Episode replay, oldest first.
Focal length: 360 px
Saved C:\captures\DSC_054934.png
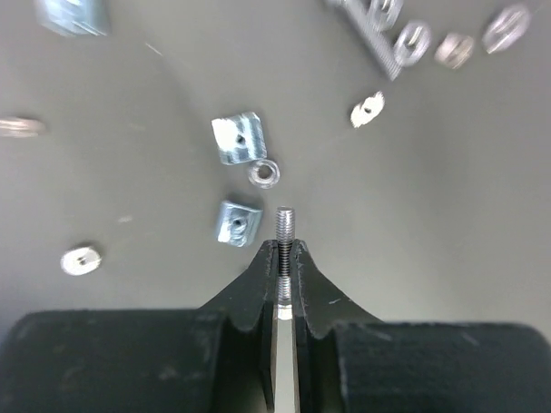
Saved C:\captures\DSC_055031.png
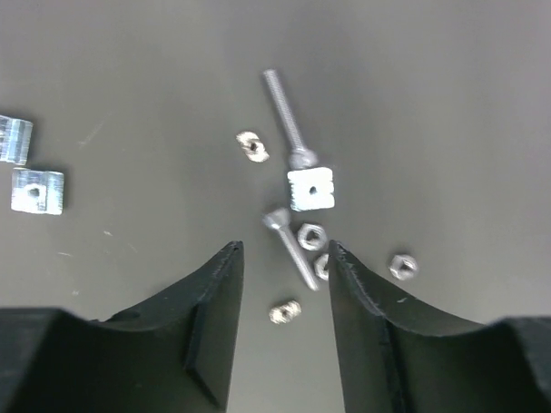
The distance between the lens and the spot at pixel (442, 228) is 7.6in.
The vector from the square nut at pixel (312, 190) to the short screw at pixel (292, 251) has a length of 1.3in.
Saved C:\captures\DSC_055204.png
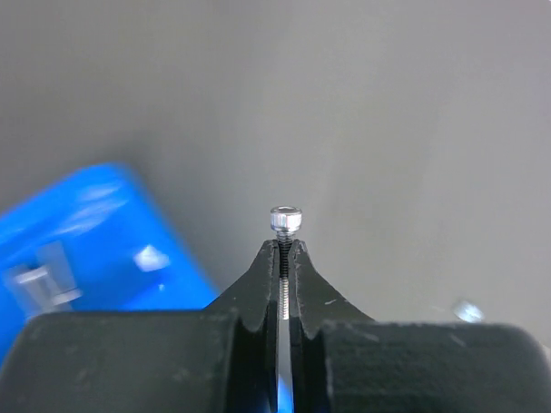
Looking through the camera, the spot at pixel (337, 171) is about 13.9in away.
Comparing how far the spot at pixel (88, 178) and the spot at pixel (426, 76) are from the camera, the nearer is the spot at pixel (88, 178).
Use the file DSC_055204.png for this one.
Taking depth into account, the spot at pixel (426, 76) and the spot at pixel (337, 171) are 5.9in apart.
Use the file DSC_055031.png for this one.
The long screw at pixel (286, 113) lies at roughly 6.6in from the camera.
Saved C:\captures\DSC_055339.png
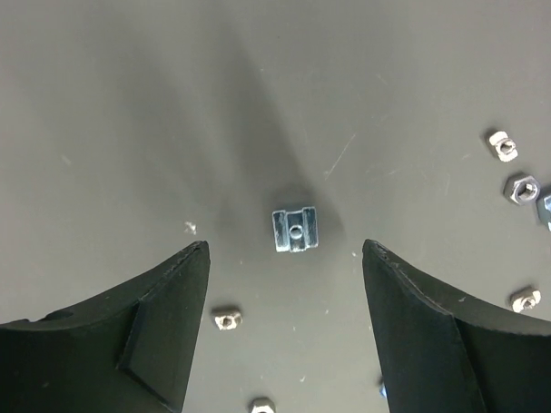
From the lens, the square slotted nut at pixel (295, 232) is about 6.4in away.
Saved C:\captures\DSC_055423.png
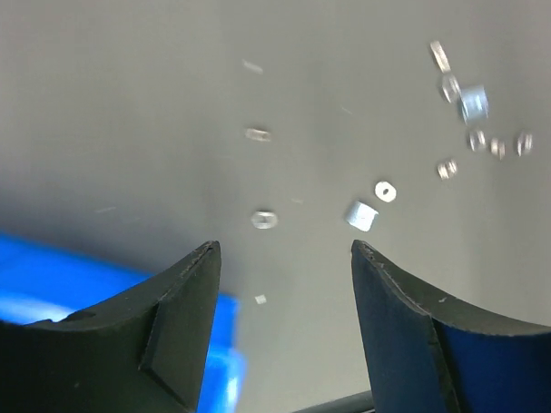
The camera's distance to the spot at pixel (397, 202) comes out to 11.5in.
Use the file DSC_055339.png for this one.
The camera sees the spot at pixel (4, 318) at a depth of 6.8in.
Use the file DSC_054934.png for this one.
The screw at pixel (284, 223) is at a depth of 5.7in.
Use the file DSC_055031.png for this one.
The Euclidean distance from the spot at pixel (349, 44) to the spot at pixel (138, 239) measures 5.5in.
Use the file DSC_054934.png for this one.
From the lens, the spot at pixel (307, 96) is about 6.4in away.
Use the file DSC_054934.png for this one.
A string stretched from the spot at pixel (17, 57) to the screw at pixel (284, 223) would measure 5.4in.
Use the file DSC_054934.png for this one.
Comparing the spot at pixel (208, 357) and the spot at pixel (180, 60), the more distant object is the spot at pixel (180, 60).
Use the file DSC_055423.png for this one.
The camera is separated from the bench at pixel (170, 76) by 10.1in.
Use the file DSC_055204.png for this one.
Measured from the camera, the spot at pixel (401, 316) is 14.6in away.
